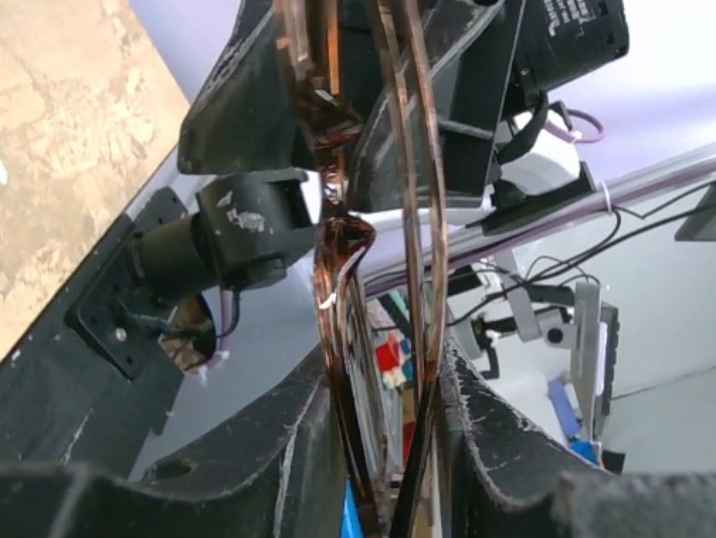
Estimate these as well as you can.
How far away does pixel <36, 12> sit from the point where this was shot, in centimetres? 51.8 centimetres
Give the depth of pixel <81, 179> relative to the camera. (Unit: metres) 0.503 metres
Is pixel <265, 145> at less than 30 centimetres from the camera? yes
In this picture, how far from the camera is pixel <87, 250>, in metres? 0.484 metres
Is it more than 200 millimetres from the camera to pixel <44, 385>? yes
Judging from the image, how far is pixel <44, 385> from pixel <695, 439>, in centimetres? 292.7 centimetres
